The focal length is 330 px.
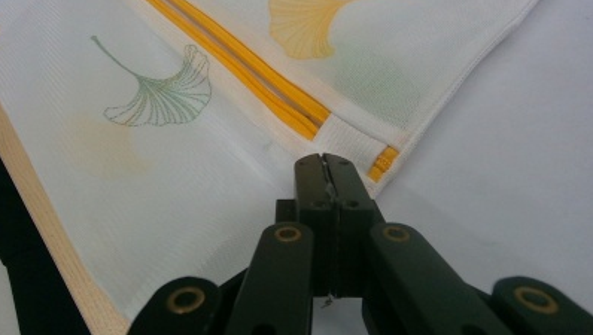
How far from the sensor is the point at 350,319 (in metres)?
0.079

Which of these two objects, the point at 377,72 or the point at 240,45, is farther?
the point at 240,45

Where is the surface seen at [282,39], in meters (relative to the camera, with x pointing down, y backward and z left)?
(-0.053, -0.133, 0.006)

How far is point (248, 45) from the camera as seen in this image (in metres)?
0.138

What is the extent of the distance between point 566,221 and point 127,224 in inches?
5.27

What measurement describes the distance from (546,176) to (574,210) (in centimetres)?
1.2

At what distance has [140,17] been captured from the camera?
16.1 cm

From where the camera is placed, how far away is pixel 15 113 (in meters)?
0.148

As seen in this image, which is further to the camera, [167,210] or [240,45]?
[240,45]

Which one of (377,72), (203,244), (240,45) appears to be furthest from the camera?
(240,45)

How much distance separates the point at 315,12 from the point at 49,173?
0.127 meters

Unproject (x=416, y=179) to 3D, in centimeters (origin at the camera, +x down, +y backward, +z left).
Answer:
(0.4, -10.3, -3.8)

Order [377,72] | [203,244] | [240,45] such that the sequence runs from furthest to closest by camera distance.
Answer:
1. [240,45]
2. [377,72]
3. [203,244]

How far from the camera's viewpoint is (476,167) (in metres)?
0.104

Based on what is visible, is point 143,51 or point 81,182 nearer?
point 81,182

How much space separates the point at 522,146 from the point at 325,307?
0.081m

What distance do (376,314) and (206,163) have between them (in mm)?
70

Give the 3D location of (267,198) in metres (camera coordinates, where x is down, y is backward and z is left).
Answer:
(0.009, -0.098, 0.009)

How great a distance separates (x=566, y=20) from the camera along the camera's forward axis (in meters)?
0.119

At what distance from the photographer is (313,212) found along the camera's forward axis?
0.232ft

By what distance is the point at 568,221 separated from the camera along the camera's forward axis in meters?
0.094

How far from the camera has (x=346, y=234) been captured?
0.071m

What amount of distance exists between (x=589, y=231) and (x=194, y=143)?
0.124m
